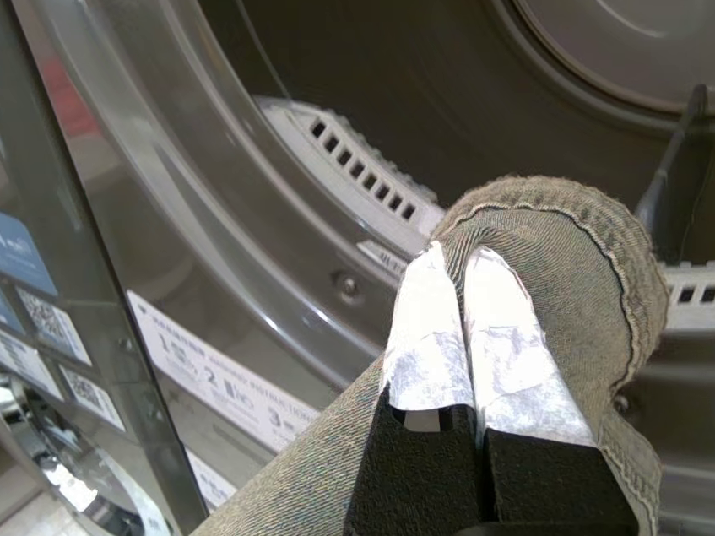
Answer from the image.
Ranking pixel (642,54) and pixel (171,195) by distance from the camera, which comes out farther?
pixel (642,54)
Hey, which is nearer the camera, pixel (129,479) or pixel (14,403)?
pixel (129,479)
Is pixel (331,235) or is pixel (668,435) the farther one from the camera?
pixel (331,235)
How much is the distance from pixel (262,294) to pixel (642,54)? (in inches)
26.3 inches
the depth at pixel (262,294)? (in inches)
14.2 inches
Estimate the real-world distance between pixel (668,435) and pixel (171,195). (in inches)
12.5 inches
Using depth, how far is pixel (331,235) from pixel (14,403)? (in inches)
44.2 inches
